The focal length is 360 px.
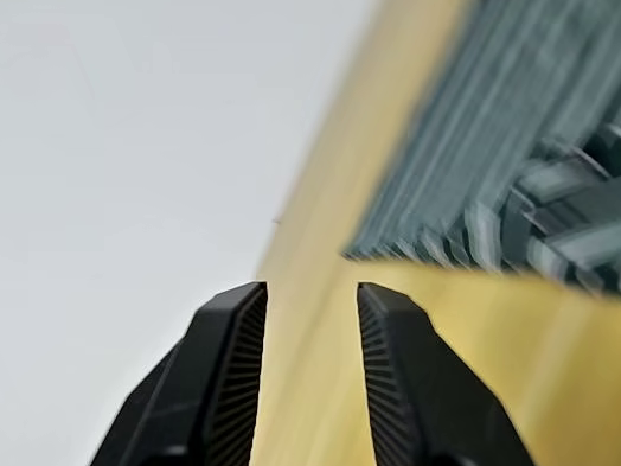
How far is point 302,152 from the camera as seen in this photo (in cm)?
73.6

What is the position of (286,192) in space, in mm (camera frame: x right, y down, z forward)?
(-50, -82, 739)

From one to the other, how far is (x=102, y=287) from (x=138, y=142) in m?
0.277

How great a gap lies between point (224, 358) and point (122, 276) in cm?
70.1

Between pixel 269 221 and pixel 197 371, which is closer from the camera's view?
pixel 197 371

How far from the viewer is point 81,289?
0.652 meters

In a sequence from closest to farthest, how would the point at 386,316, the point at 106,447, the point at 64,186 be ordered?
1. the point at 106,447
2. the point at 386,316
3. the point at 64,186

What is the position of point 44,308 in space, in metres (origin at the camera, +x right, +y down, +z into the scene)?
(-0.487, 0.139, 0.636)

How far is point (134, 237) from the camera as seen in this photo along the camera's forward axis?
66.9 cm

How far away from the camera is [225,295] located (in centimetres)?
8.2

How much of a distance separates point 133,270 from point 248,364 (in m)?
0.687

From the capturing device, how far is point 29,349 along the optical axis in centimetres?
63.4

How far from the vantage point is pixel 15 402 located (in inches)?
25.06

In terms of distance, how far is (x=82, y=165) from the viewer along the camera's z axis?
0.629m

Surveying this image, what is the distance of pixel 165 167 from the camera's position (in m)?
0.670

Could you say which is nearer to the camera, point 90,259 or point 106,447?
point 106,447

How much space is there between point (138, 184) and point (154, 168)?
0.041m
